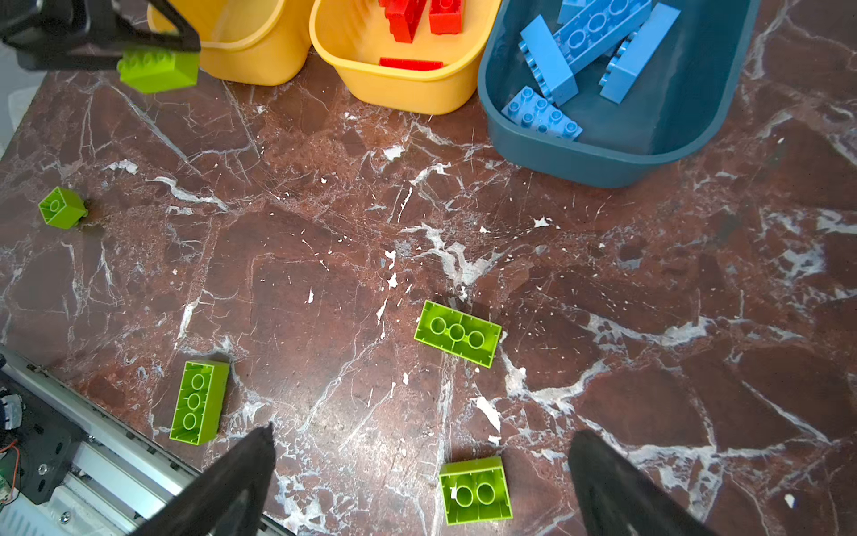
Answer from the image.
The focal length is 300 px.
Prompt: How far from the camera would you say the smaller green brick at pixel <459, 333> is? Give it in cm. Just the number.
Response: 24.6

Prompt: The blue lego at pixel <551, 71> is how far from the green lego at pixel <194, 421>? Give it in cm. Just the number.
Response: 43.3

